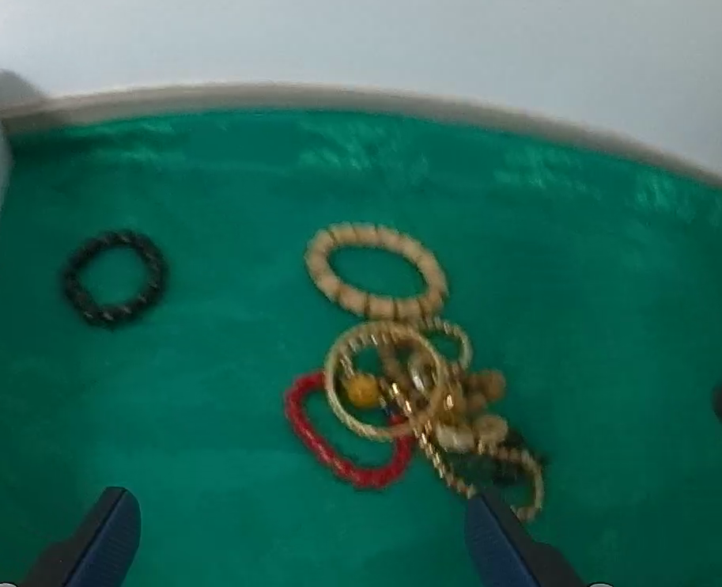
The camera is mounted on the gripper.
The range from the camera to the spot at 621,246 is forty-four centimetres.
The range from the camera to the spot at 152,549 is twenty centimetres.
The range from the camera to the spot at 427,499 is twenty-five centimetres.
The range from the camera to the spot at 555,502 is twenty-six centimetres.
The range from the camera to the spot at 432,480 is twenty-five centimetres.
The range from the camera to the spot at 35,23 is twenty-six centimetres.
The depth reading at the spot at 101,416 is twenty-three centimetres.
